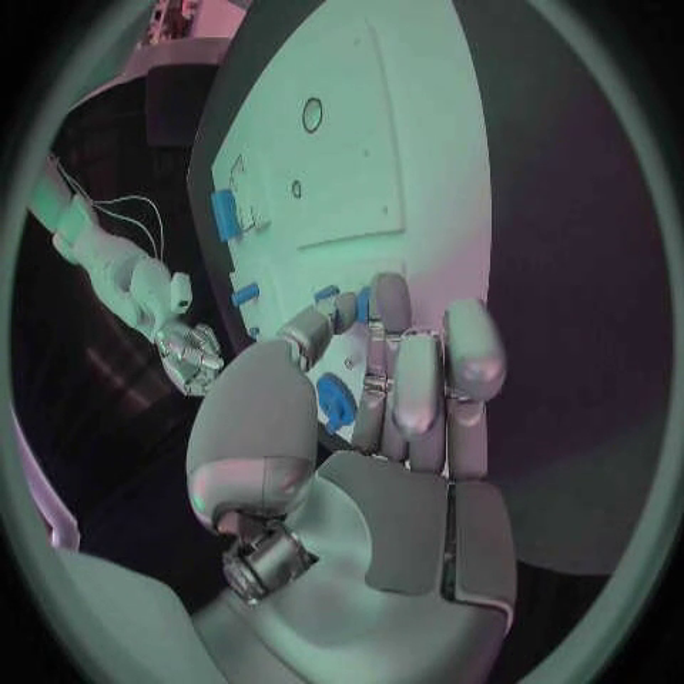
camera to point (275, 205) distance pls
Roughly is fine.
Approx. 18 centimeters.
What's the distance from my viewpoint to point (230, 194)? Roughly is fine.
Approx. 22 centimeters.
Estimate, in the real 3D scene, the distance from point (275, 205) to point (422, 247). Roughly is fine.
Approx. 16 centimeters.
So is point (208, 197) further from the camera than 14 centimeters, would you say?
Yes.
